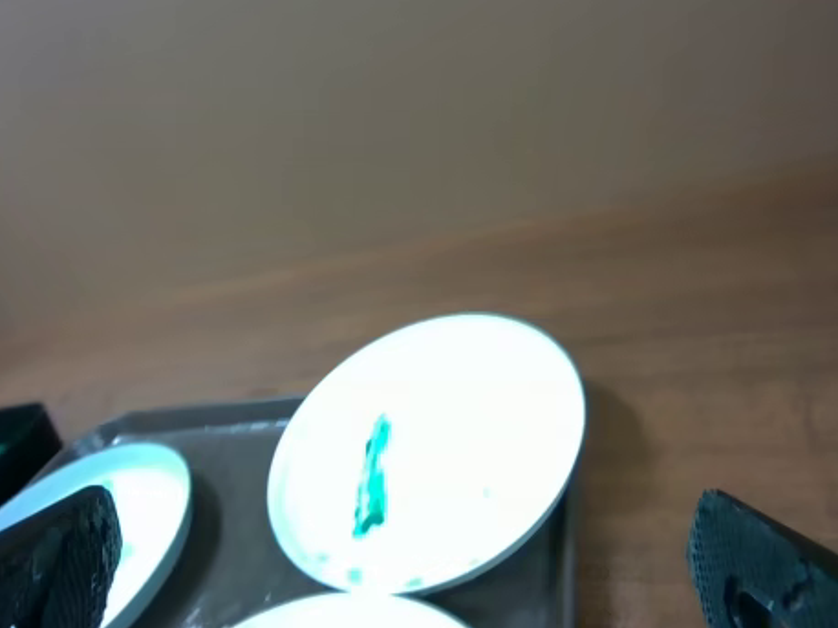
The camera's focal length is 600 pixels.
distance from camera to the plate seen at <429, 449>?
34.7 cm or so.
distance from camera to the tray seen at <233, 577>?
32.3 cm or so.
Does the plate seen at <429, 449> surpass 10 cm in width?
Yes.
